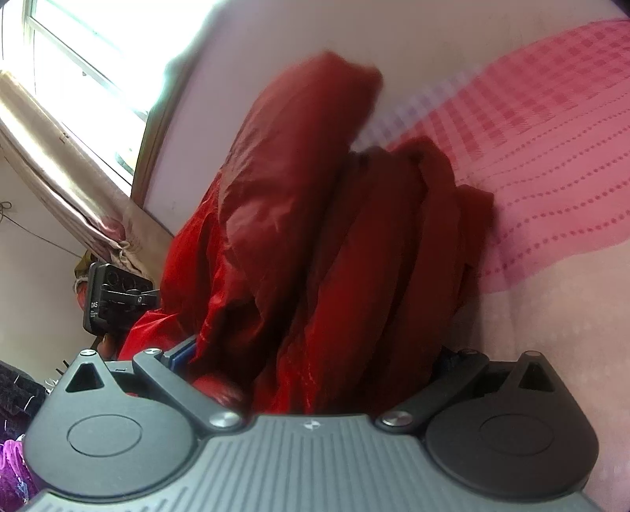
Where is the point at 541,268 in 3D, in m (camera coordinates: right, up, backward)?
(0.104, 0.001, -0.106)

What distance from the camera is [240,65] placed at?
1.378 ft

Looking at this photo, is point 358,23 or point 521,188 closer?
point 521,188

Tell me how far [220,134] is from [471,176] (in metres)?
0.53

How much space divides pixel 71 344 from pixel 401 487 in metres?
2.17

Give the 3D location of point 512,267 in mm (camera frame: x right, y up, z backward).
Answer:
(97, 1, -123)

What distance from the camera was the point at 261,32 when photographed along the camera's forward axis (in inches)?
14.24

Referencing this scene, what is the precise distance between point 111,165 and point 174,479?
1184 mm

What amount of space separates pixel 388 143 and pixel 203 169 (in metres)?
0.47

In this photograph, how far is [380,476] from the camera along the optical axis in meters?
0.04

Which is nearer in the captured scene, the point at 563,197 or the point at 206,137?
the point at 563,197

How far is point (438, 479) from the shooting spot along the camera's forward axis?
0.126 feet

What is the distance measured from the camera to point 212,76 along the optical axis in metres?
0.45

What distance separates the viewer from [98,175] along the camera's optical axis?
80.6 centimetres

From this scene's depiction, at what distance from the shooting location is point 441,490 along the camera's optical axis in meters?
0.04

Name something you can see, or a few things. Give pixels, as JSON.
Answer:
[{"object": "curtain", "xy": [60, 163]}, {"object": "jacket", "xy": [315, 236]}]

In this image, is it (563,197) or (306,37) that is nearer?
(563,197)

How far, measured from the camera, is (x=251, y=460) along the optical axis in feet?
0.15
